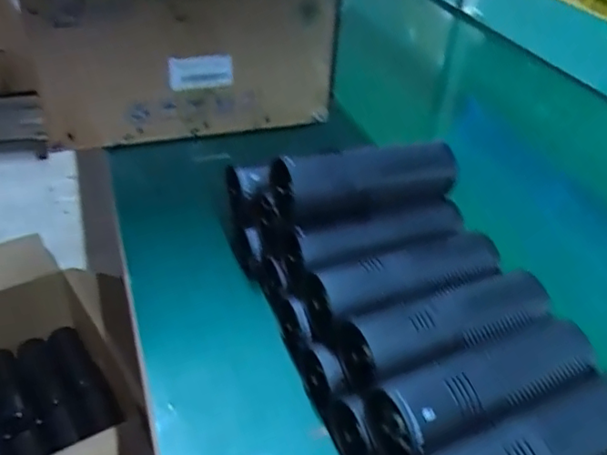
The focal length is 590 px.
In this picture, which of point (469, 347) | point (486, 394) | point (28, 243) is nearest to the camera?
point (486, 394)

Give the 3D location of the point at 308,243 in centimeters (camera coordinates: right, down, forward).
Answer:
(0.4, 1.3, 49.0)

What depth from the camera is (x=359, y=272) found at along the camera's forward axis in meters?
0.45

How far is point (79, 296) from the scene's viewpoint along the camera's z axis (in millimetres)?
1056

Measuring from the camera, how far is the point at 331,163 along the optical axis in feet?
1.65

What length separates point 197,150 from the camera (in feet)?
2.68

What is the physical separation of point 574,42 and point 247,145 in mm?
1003

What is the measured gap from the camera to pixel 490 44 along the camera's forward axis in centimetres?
146.6

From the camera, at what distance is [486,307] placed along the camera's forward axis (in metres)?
0.44

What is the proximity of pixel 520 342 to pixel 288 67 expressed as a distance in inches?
20.42

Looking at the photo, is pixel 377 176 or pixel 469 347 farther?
pixel 377 176

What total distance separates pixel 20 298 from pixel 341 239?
0.77 metres

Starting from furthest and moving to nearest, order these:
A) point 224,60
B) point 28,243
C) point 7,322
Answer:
1. point 28,243
2. point 7,322
3. point 224,60

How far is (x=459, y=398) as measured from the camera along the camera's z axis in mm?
361

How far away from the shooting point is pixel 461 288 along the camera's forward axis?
0.46 m

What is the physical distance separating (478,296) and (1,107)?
6.872 ft

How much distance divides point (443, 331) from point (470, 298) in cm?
4.4

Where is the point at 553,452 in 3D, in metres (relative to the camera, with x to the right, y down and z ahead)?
(0.147, 0.133, 0.348)

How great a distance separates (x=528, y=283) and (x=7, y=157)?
6.462 feet

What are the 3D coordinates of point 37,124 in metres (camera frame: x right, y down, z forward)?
(-0.873, -0.340, 1.944)

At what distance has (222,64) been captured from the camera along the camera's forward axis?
0.77 m

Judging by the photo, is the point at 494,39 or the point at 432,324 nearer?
the point at 432,324

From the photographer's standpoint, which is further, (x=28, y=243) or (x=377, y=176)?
(x=28, y=243)
